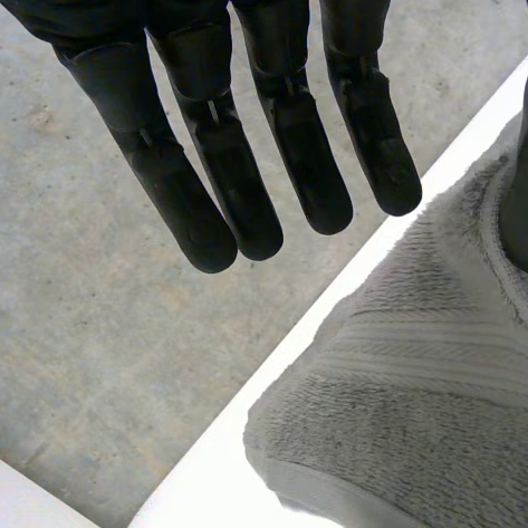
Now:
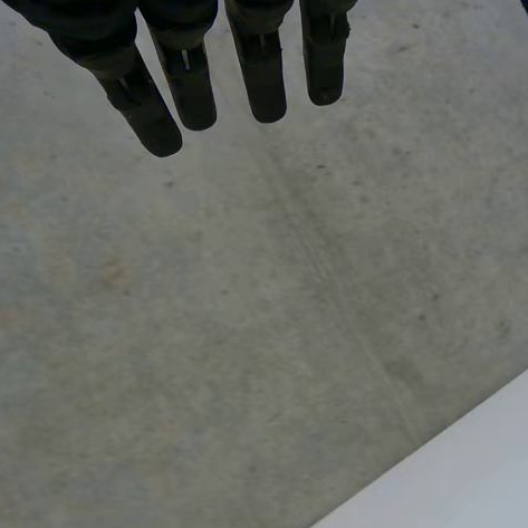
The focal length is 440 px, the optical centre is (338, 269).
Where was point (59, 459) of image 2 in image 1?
[72, 302]
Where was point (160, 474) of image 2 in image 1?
[170, 291]
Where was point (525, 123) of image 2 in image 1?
out of view
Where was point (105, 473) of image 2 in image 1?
[120, 303]
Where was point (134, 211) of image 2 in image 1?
[36, 50]
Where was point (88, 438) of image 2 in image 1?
[91, 278]
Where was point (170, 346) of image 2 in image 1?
[133, 177]
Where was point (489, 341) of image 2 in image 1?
[432, 101]
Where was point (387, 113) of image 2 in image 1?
out of view
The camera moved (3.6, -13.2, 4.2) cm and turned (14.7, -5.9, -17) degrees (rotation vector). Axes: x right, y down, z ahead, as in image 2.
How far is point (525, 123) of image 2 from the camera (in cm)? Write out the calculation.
In image 1: out of view, so can't triangulate
Estimated depth ≈ 78.6 cm
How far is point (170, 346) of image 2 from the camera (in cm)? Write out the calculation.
In image 1: (133, 177)
Lens distortion: small
With the camera's turn undone = (133, 177) rotated by (-14.7, 5.9, 17) degrees = (208, 246)
Disparity in y = 246 - 346 = -100 px
Pixels from centre = 246 - 269 = -23 px
Depth = (focal length * move down - pixels from centre * move ahead) / disparity = (440 * (-13.2) - (-23) * 4.2) / (-100) = (-5808 - (-96.6)) / (-100) = -5711.4 / (-100) = 57.1 cm
